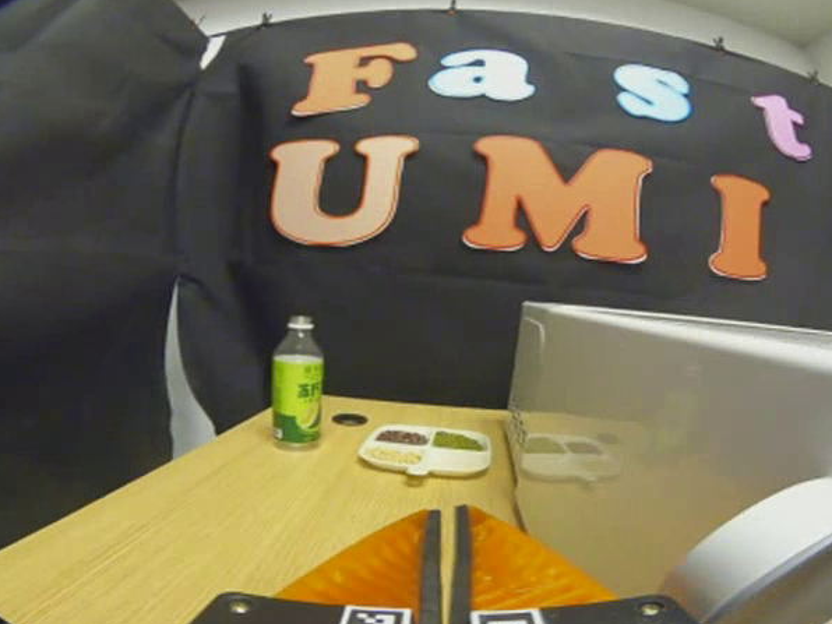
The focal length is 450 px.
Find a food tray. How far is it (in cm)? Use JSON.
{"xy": [427, 450], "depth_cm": 58.0}
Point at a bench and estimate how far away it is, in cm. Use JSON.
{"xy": [205, 526], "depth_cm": 32.2}
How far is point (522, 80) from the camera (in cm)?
83.2
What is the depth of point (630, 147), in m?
0.82
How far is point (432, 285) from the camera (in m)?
0.89
